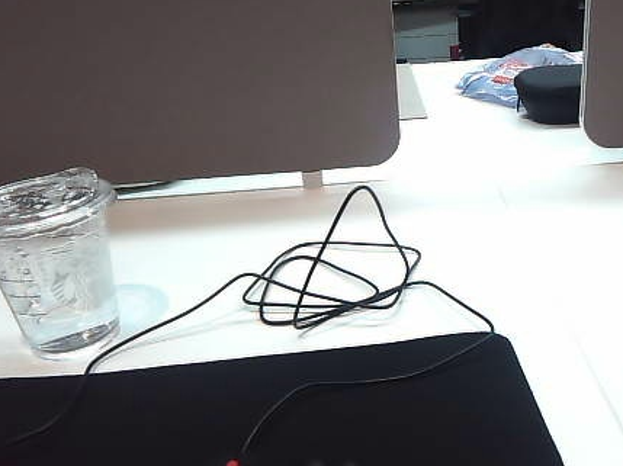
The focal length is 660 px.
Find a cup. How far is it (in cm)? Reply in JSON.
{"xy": [38, 230], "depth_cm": 41.2}
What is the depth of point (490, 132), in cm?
90.9
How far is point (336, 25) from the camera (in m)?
0.658
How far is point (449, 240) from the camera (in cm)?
59.6
